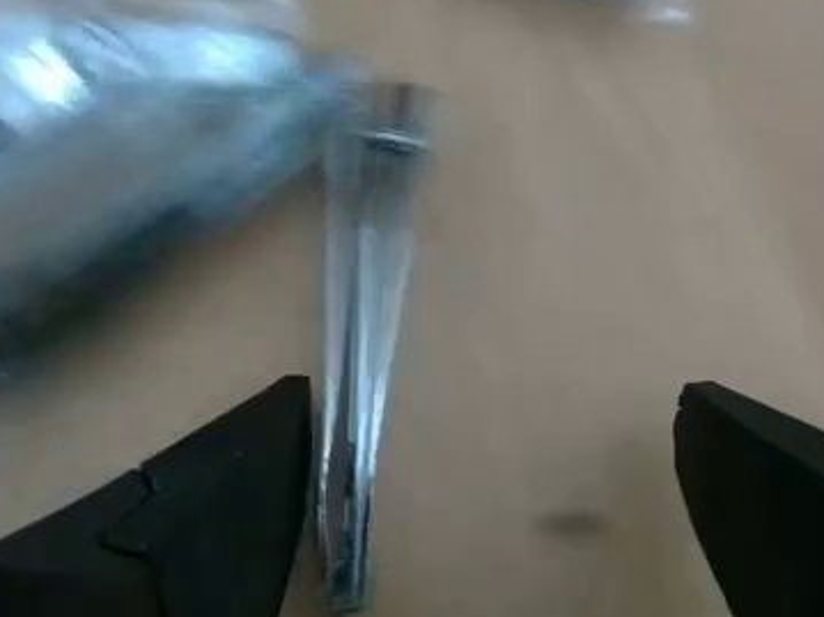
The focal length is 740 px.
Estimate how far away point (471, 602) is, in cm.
10.1
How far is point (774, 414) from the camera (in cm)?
9.1
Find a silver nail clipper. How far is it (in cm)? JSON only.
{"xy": [375, 159], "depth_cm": 12.4}
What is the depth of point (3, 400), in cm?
10.3
